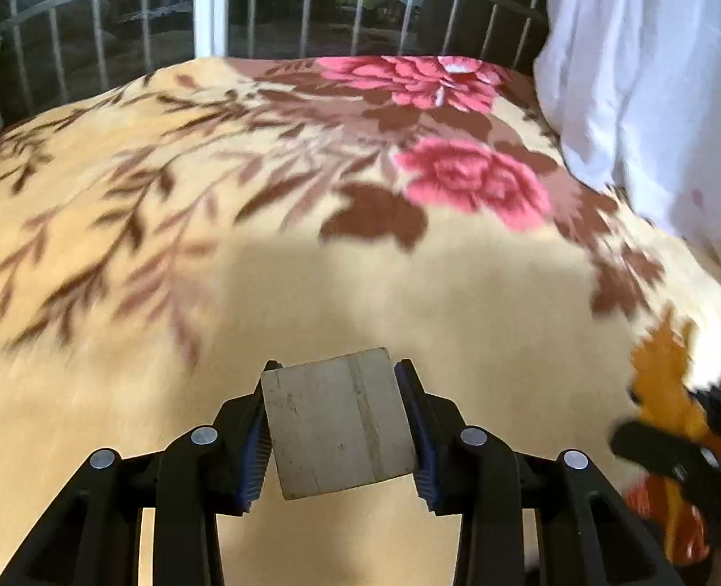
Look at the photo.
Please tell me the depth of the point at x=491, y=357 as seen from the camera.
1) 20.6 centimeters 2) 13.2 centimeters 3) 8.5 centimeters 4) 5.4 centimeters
1

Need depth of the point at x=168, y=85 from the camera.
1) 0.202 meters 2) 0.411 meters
2

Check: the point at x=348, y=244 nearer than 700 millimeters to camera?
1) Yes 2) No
1

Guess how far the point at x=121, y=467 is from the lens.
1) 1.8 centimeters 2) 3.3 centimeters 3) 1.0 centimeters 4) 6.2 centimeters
4

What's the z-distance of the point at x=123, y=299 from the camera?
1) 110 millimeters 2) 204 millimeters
2

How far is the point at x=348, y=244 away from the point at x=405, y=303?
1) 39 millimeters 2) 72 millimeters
2

